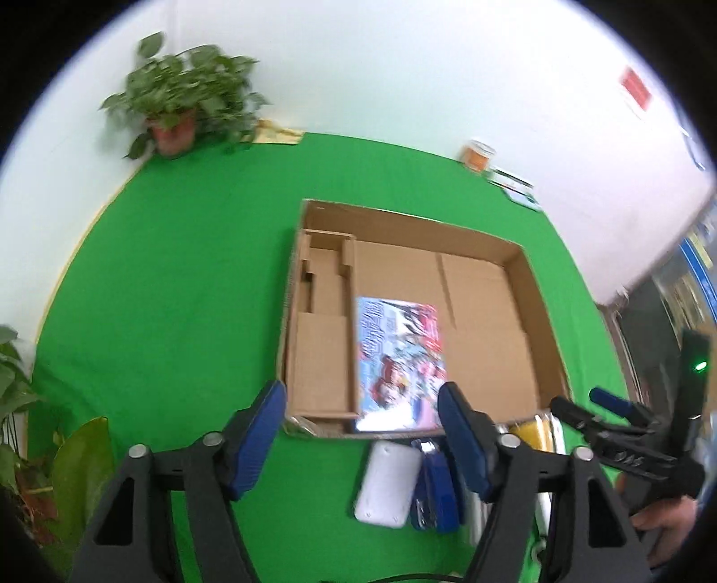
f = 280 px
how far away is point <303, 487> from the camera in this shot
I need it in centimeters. roughly 28.2 centimeters
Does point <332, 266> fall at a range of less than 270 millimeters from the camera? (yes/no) no
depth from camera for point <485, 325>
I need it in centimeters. roughly 45.2 centimeters
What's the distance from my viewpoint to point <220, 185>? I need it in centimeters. roughly 54.4 centimeters
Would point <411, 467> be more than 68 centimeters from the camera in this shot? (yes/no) no
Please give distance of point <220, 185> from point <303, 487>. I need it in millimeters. roughly 626 millimeters
